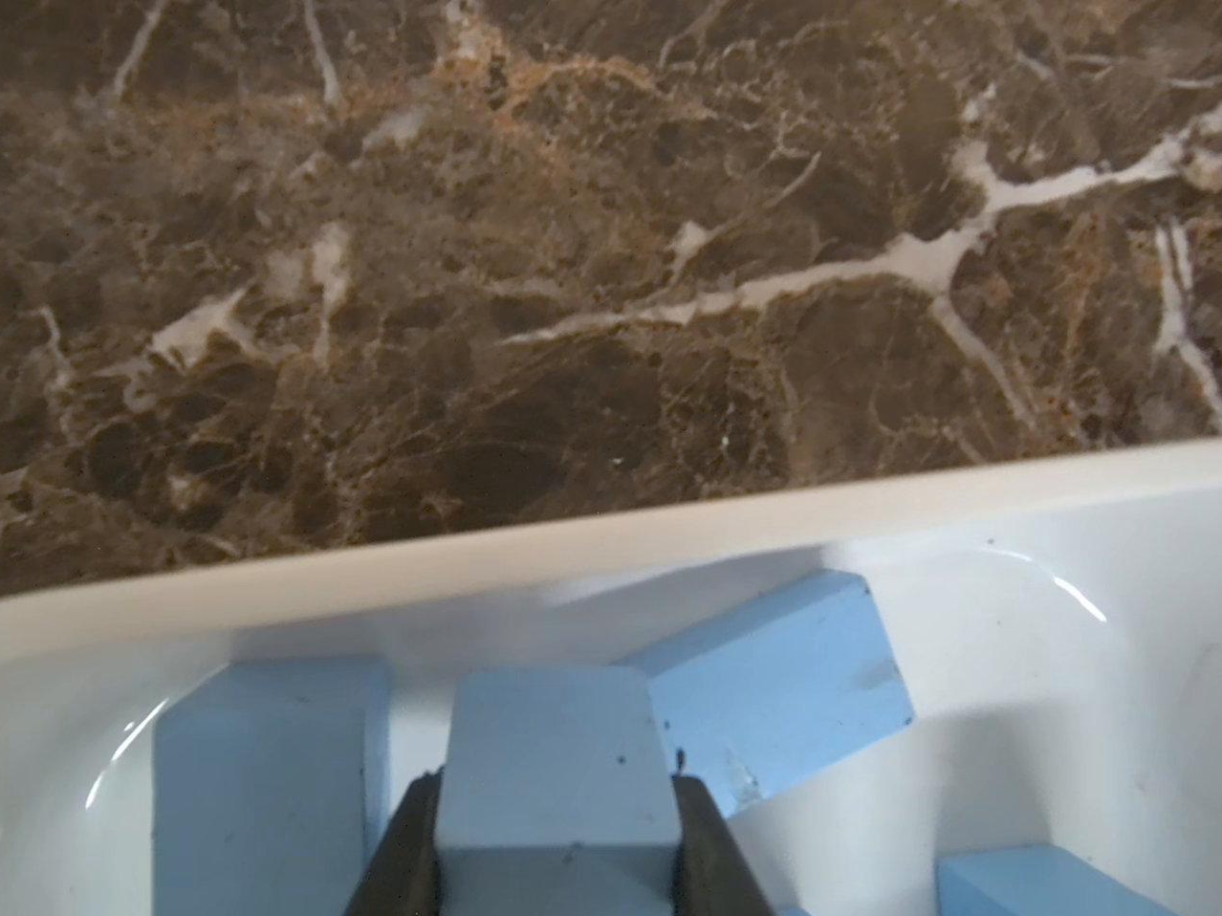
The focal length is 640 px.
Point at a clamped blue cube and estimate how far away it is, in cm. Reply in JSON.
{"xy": [552, 861], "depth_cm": 7.9}
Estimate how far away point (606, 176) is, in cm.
14.1
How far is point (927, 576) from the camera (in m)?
0.140
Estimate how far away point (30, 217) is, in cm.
12.5
